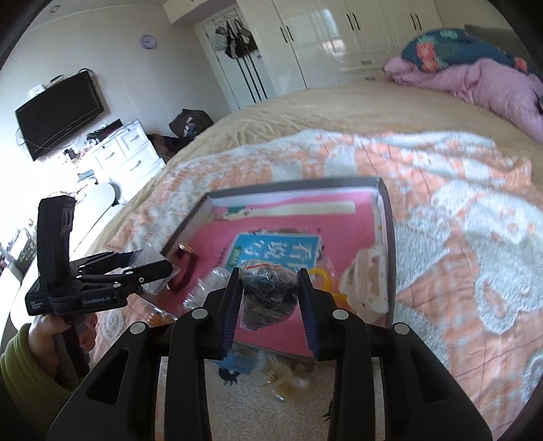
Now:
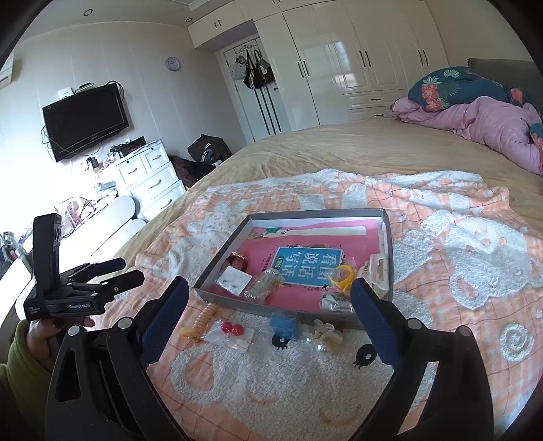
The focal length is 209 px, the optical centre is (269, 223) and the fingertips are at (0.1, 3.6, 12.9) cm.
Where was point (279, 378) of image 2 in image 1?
[224, 423]
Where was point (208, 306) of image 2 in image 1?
[150, 317]
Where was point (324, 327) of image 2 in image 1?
[280, 370]
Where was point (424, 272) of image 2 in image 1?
[440, 275]
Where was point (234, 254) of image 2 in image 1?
[181, 246]
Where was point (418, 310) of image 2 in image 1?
[430, 340]
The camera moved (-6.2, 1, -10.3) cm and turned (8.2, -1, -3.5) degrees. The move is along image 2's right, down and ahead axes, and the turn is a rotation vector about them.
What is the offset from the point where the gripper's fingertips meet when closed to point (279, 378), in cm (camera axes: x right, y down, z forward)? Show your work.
Match in image 1: (224, 423)
Lens distortion: too large to triangulate
Estimated depth ~ 19.5 cm
Right of the camera ~ 1.2 cm
Down from the camera ~ 18.1 cm
From the fingertips = (right, down, depth) - fingertips = (1.2, 18.1, 19.5) - (0.1, 3.6, 12.9) = (1.1, 14.5, 6.6) cm
Is that point where the fingertips would close? no
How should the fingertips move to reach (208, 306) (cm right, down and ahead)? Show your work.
Match in image 1: (150, 317)
Lens distortion: too large to triangulate
Estimated depth ~ 31.0 cm
Right of the camera ~ -10.0 cm
Down from the camera ~ 13.5 cm
From the fingertips = (right, down, depth) - fingertips = (-10.0, 13.5, 31.0) - (0.1, 3.6, 12.9) = (-10.1, 9.9, 18.1) cm
Is that point where the fingertips would close? no
